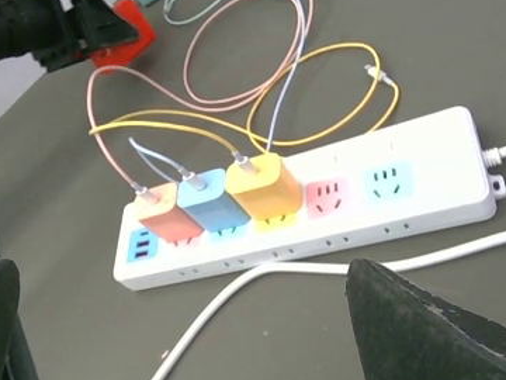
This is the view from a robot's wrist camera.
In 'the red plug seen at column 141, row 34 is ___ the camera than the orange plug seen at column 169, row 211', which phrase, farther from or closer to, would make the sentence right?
farther from
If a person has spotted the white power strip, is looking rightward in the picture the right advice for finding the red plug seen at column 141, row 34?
no
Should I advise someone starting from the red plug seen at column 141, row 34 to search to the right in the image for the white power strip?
yes
